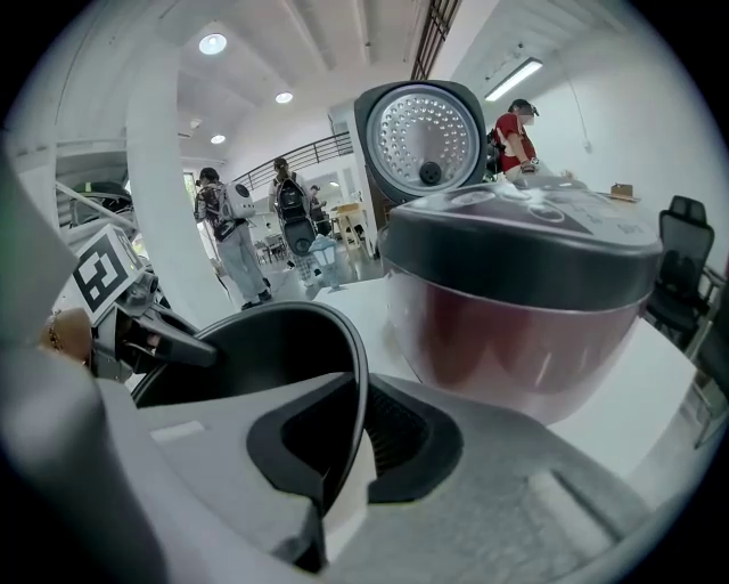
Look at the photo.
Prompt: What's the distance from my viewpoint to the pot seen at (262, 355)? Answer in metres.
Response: 0.18

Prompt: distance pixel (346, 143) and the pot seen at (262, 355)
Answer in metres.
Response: 6.75

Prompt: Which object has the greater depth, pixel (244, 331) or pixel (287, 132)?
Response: pixel (287, 132)

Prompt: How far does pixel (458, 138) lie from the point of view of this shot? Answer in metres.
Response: 0.26

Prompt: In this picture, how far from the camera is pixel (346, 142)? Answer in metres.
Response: 4.77

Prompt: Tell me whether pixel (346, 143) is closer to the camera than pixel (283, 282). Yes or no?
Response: no

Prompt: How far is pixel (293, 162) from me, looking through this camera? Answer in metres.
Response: 5.07

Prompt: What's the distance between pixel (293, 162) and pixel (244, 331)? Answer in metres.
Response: 6.98

